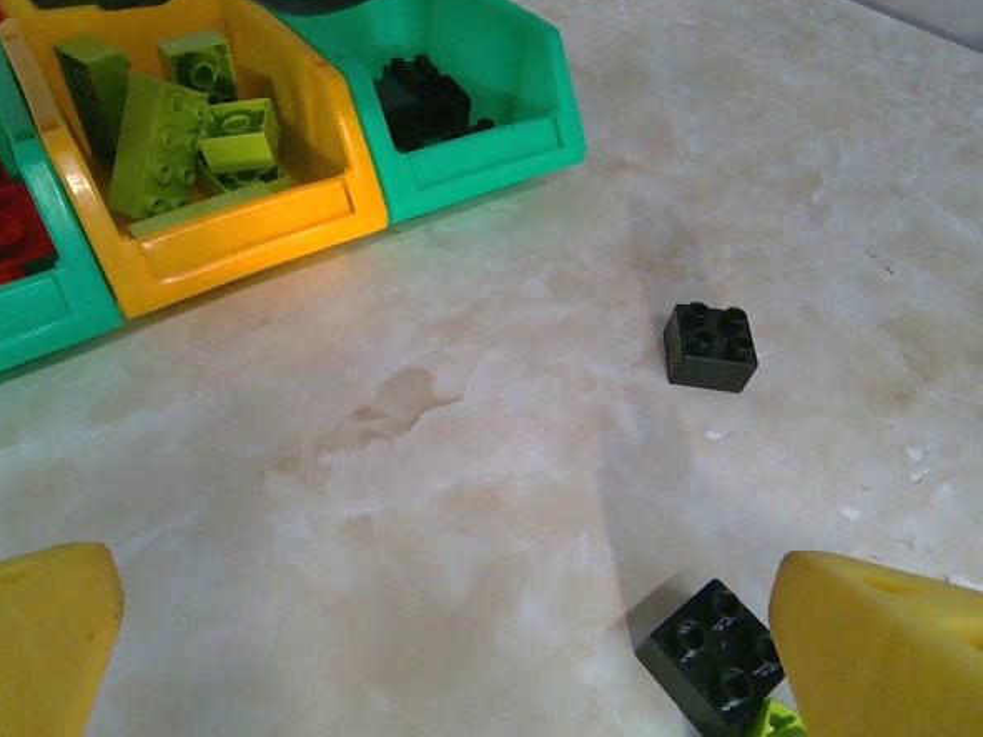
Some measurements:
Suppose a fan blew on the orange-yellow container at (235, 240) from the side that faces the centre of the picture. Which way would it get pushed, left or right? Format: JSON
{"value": "left"}
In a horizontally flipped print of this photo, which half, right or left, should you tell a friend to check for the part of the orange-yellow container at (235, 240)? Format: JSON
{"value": "right"}
